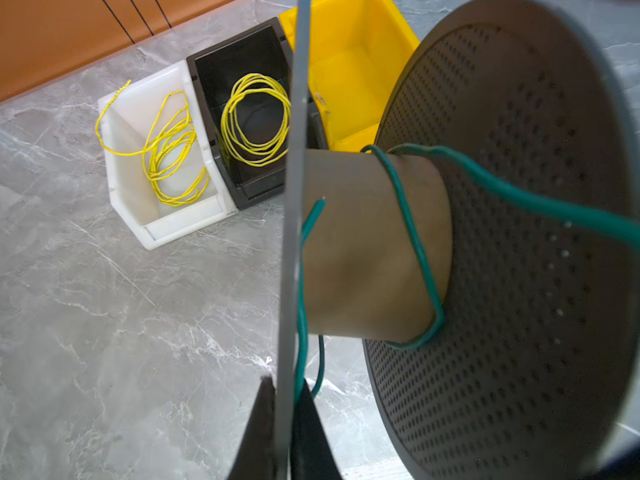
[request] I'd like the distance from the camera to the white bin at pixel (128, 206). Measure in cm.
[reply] Close to 28.9 cm.
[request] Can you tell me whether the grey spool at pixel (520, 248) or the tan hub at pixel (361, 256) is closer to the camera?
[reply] It's the grey spool.
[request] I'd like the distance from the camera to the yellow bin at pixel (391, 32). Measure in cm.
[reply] Looks like 32.6 cm.
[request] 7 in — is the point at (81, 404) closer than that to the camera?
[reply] no
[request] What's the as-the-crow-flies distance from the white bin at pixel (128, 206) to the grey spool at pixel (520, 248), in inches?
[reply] Best guess: 13.4 in.
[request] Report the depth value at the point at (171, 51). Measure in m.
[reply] The depth is 0.422 m.
